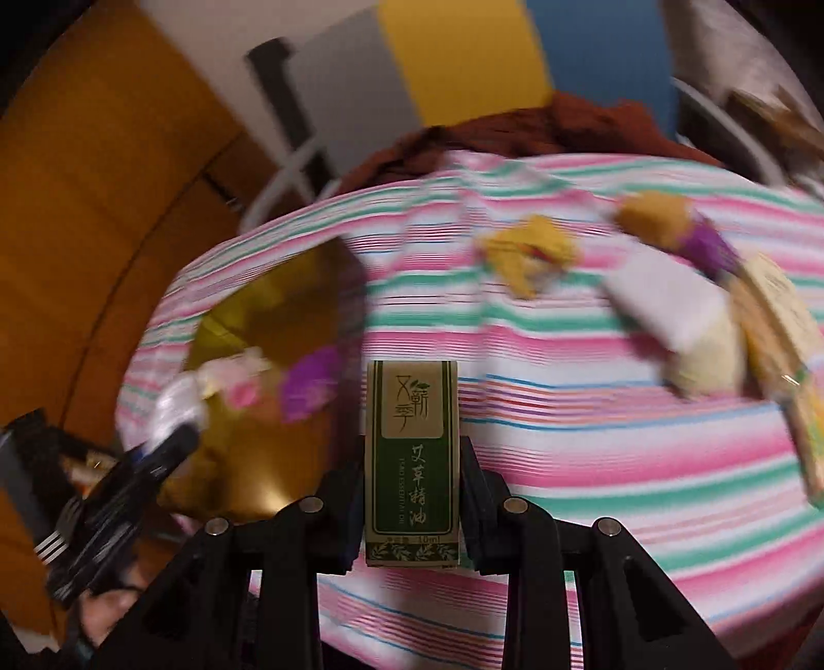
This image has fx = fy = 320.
How far do you reckon the white box located at (665, 302) is from the green box located at (411, 459)? Tell me briefly. Answer: Straight line: 19.4 centimeters.
How wide does the green box located at (411, 459) measure? Tell me briefly. Answer: 2.9 centimeters wide.
what is distance of the yellow packet located at (531, 253) to the camera
Tell me briefly. Answer: It's about 21.2 centimeters away.
Estimate how far from the lens the white box located at (665, 302) is. Tell me briefly. Answer: 15.9 centimeters.
